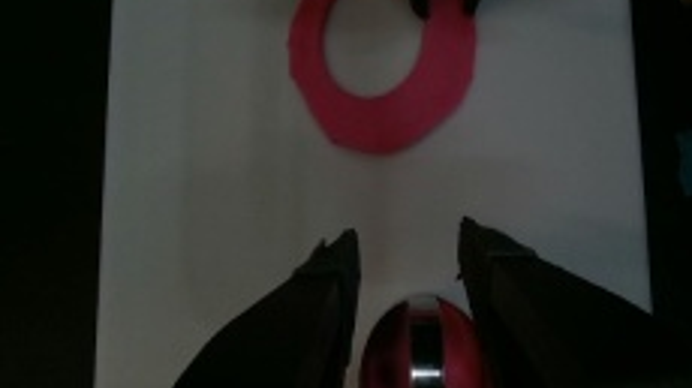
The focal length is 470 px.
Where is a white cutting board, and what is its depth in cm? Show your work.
Position in the image: (221, 184)
Edge pixels: (107, 189), (643, 195)
Span in the image = √((643 − 107)² + (195 − 189)²) = 536 px
Actual span ≈ 25.1 cm
Depth = focal length × actual span / span in the image = 470 × 25.1 / 536 = 22.0 cm
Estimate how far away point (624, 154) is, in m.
0.214
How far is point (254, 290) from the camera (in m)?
0.216
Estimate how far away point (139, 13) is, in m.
0.235
